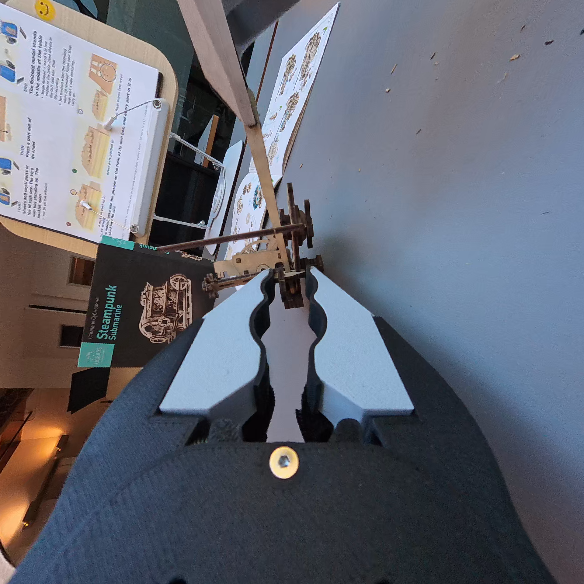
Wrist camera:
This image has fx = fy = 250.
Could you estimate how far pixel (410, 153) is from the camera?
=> 128 mm
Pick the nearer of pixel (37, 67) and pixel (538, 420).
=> pixel (538, 420)
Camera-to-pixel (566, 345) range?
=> 70 mm
